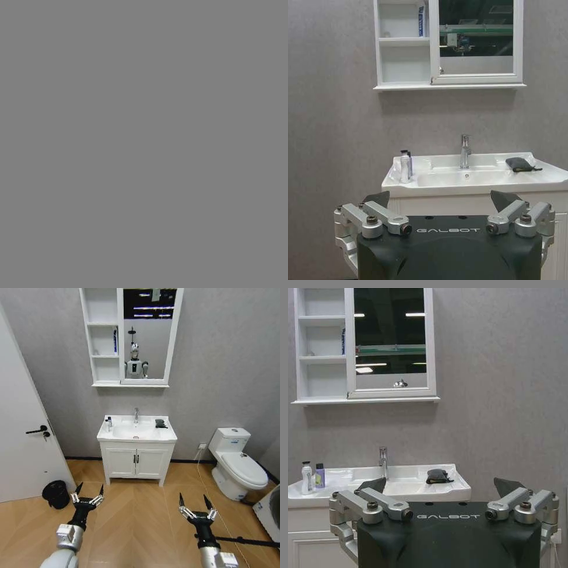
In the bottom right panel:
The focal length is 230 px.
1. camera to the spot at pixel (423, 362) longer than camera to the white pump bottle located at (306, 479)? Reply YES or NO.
YES
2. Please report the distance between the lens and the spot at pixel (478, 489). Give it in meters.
That's 1.287 meters.
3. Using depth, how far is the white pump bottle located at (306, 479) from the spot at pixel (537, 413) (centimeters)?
About 122.2 centimeters, straight-line.
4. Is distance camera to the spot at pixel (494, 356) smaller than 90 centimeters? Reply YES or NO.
NO
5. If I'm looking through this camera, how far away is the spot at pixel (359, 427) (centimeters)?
Close to 128.5 centimeters.
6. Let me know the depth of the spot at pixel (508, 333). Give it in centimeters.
About 128.6 centimeters from the camera.
